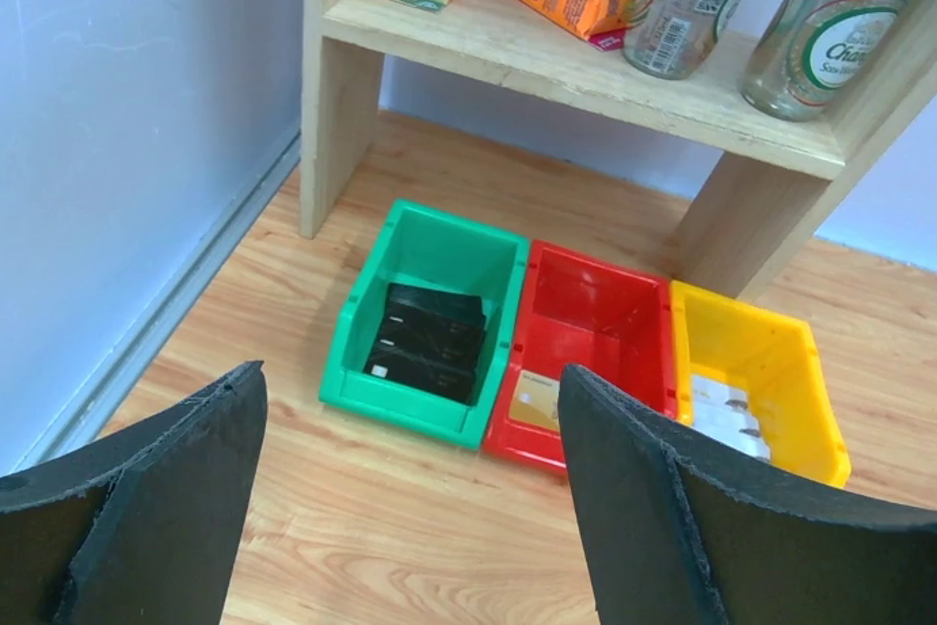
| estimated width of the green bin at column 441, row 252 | 4.7 inches |
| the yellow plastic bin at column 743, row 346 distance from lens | 19.8 inches |
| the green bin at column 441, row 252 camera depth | 20.5 inches |
